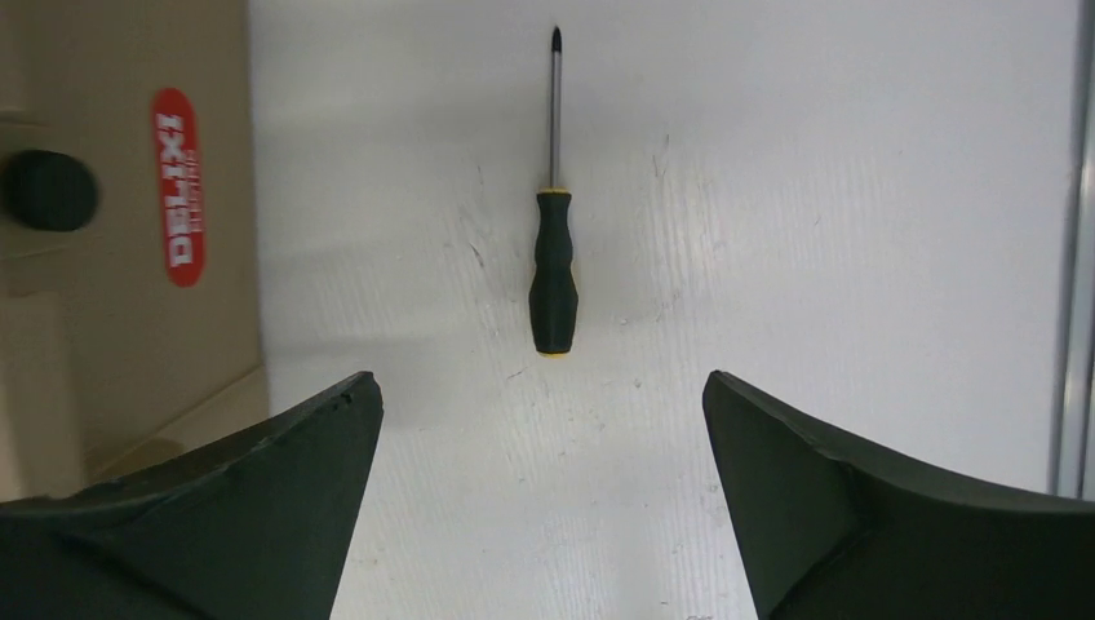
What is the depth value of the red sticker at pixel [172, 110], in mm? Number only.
213
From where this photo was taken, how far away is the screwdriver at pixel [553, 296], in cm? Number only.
27.1
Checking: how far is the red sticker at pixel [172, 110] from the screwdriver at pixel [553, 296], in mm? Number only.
173
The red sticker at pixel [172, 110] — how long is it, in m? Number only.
0.078
